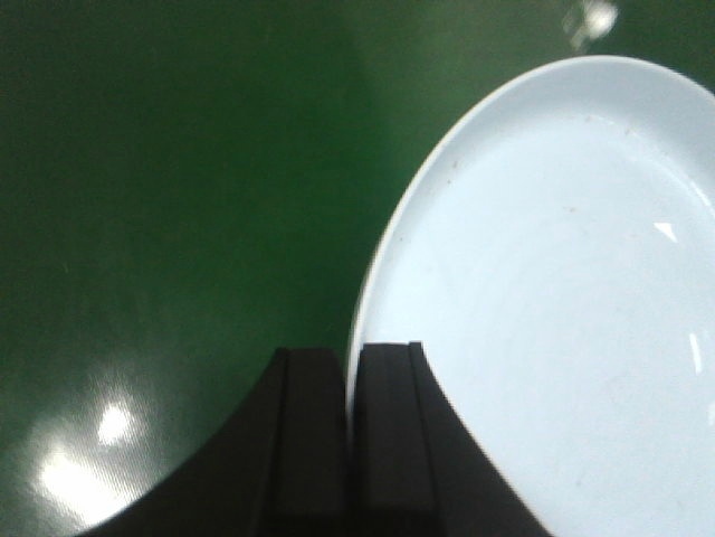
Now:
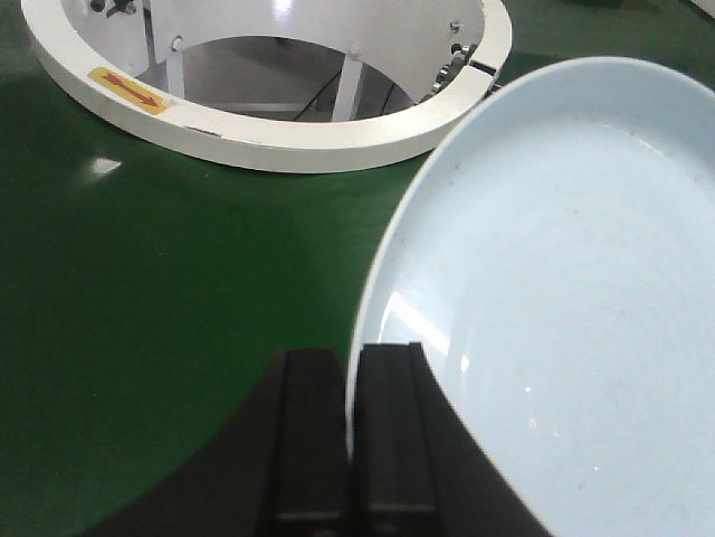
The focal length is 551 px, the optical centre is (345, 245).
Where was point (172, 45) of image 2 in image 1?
out of view
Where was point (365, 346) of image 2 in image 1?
on the gripper
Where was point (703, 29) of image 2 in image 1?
out of view
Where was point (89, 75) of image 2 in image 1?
out of view
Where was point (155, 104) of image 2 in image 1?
out of view
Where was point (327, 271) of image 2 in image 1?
[400, 82]
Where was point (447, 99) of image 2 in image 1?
out of view
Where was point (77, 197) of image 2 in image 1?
out of view
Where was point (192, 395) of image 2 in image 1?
[200, 256]
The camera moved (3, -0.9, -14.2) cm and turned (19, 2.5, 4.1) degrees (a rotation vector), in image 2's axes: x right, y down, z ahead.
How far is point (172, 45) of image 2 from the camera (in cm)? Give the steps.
Same point in image 1: out of view, so can't triangulate
Depth by eye ≈ 94.5 cm
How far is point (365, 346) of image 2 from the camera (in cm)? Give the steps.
Same point in image 1: it moves with the camera, so can't triangulate
Depth by eye ≈ 11.4 cm
